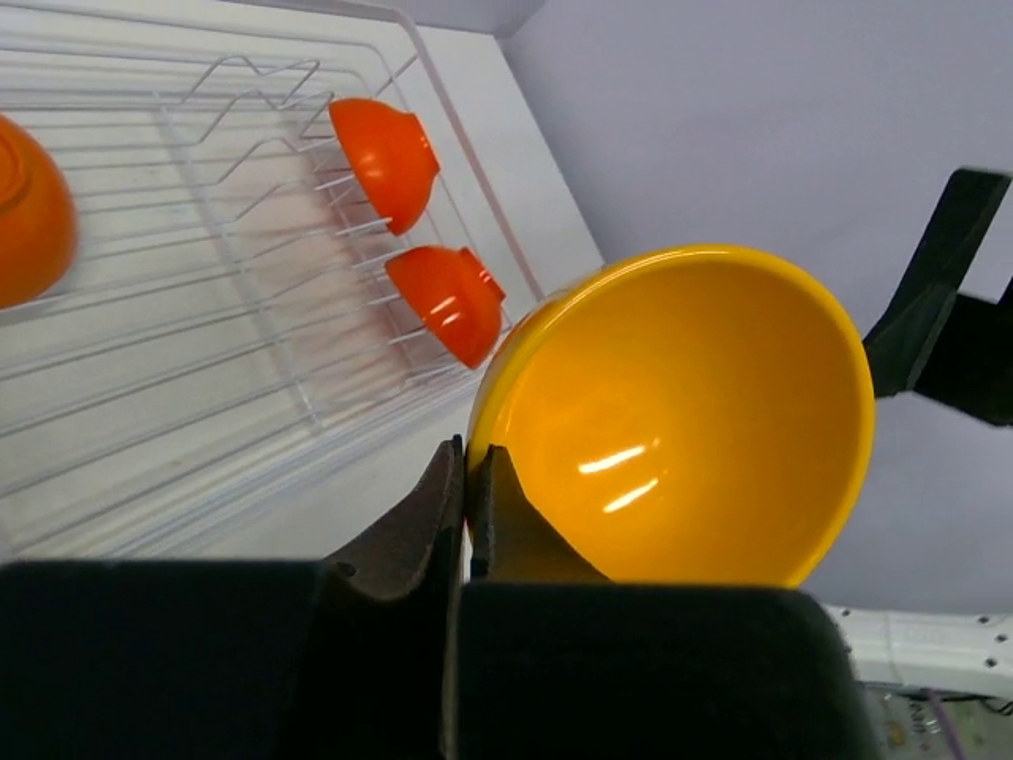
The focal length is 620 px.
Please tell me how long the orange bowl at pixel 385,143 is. ~96 millimetres
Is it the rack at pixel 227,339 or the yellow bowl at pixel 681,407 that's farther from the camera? The rack
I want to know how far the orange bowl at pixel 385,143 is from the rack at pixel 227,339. ~183 millimetres
